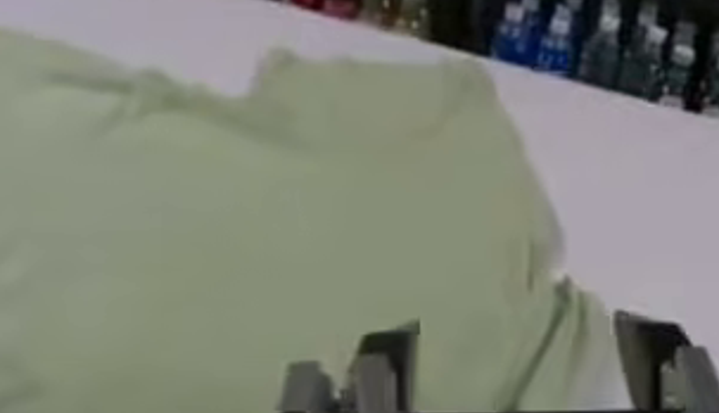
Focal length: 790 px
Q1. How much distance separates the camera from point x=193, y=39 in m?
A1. 0.595 m.

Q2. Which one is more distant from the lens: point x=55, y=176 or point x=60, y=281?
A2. Point x=55, y=176.

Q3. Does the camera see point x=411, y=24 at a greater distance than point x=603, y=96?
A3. Yes.

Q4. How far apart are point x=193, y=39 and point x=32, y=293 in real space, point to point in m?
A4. 0.269 m.

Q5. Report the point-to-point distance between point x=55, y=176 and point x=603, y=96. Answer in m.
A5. 0.381 m.

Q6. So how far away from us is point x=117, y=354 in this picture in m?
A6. 0.351 m.

